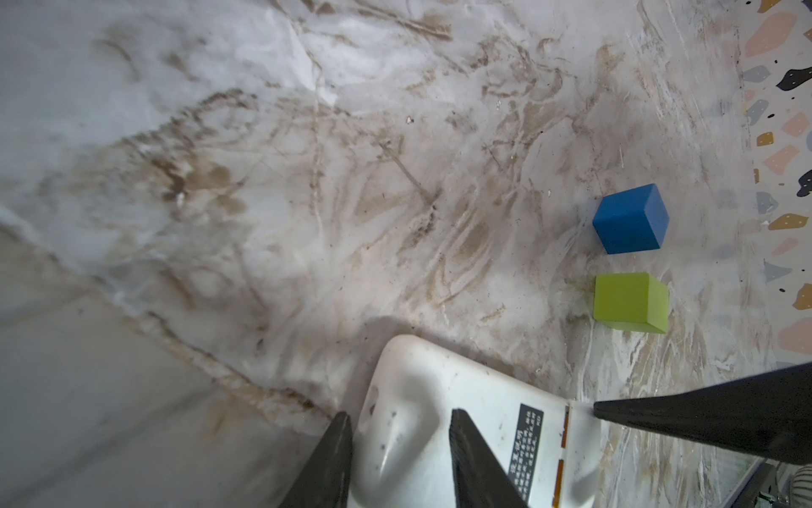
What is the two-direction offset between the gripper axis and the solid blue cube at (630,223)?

right by 15.2 cm and up by 2.8 cm

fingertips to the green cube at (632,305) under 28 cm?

yes

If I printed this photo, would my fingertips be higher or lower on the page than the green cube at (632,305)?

lower

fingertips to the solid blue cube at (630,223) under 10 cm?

no

